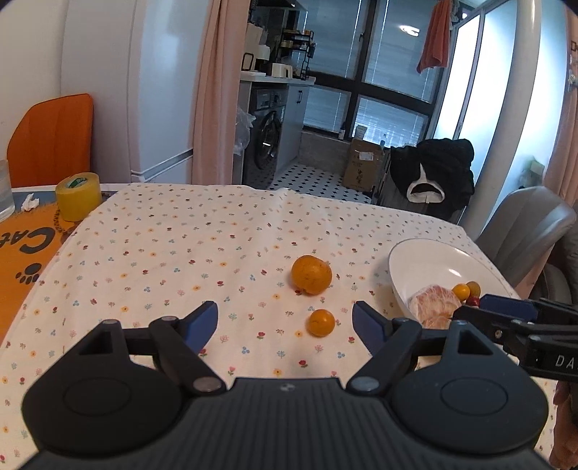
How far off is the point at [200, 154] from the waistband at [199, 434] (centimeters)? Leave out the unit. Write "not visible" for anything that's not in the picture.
not visible
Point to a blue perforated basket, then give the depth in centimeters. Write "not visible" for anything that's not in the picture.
not visible
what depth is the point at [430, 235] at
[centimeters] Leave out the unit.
45.7
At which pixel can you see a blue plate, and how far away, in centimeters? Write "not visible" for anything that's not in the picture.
not visible
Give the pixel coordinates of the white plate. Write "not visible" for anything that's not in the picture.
[426, 260]
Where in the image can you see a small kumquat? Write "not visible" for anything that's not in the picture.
[320, 323]
